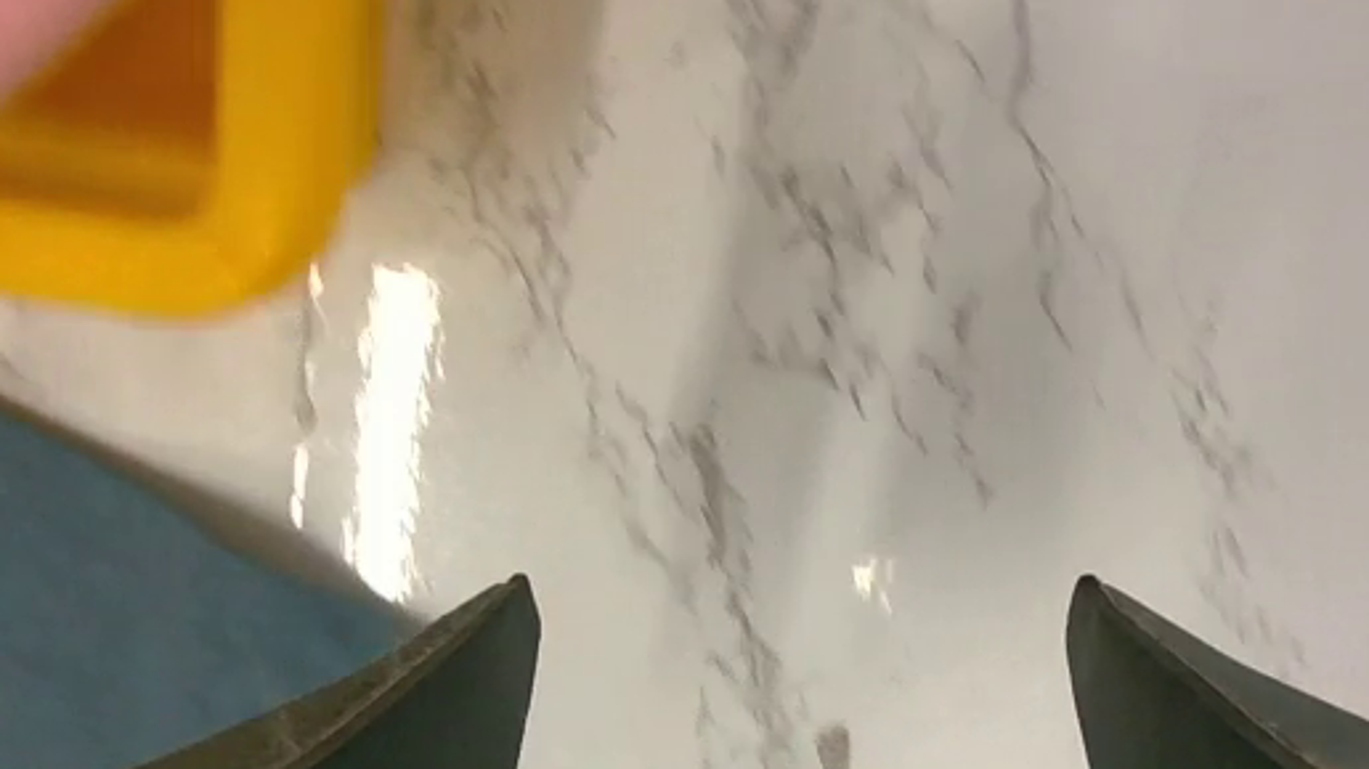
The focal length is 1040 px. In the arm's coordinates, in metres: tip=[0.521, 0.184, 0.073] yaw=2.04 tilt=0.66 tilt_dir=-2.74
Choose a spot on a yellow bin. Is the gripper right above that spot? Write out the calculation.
Yellow bin: at (176, 165)
Where the gripper would land: (787, 521)
Gap right in the picture ≈ -0.100 m
Gap up in the picture ≈ 0.065 m
Picture right, in the arm's axes = (cos(yaw), sin(yaw)) = (cos(2.04), sin(2.04)) = (-0.452, 0.892)
Picture up, in the arm's axes = (-sin(yaw), cos(yaw)) = (-0.892, -0.452)
Move = gap right × picture right + gap up × picture up = -0.100 × (-0.452, 0.892) + 0.065 × (-0.892, -0.452) = (-0.013, -0.119) m
New position = tip + move = (0.521, 0.184) + (-0.013, -0.119) = (0.508, 0.065) m
Distance to move = √((-0.013)² + (-0.119)²) = 0.120 m
Lined up (within 0.02 m)? 0.120 ≥ 0.02, so no
